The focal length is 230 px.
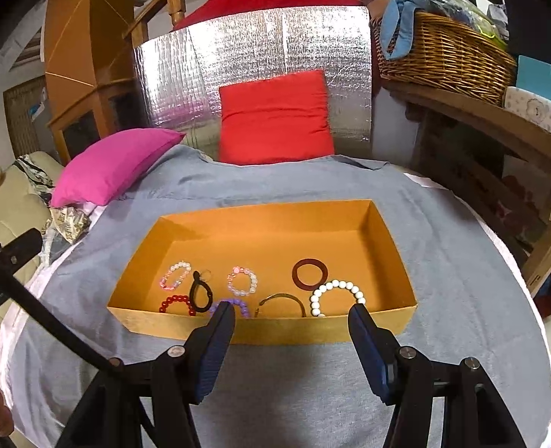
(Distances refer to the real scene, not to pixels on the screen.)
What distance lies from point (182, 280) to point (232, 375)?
0.571 feet

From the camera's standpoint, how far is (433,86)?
421 mm

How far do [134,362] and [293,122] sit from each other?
78.7 centimetres

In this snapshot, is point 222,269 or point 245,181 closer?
point 222,269

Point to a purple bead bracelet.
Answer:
(243,306)

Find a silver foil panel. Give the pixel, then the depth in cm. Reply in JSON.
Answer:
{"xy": [255, 71], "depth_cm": 79.2}

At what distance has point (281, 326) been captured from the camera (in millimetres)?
207

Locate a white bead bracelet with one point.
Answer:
[337, 295]

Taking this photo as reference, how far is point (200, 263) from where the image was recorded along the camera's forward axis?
0.362 metres

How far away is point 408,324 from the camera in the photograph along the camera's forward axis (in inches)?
9.02

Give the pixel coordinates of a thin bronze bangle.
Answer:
(281,304)

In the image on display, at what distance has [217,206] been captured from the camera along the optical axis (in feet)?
1.659

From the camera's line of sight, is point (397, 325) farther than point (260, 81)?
No

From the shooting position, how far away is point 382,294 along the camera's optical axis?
266mm

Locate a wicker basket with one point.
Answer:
(445, 58)

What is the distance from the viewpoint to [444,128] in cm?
76.2

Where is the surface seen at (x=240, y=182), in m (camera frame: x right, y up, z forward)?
(-0.091, 0.106, 0.590)

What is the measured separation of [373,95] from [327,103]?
8.00 inches

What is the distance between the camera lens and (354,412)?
0.160m

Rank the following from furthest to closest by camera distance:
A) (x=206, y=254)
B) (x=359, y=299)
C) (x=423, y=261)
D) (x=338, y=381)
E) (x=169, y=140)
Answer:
(x=169, y=140)
(x=206, y=254)
(x=423, y=261)
(x=359, y=299)
(x=338, y=381)

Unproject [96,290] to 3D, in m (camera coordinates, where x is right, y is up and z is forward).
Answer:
(-0.349, -0.118, 0.338)

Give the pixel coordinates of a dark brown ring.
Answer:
(309, 274)

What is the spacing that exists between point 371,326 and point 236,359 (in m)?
0.196
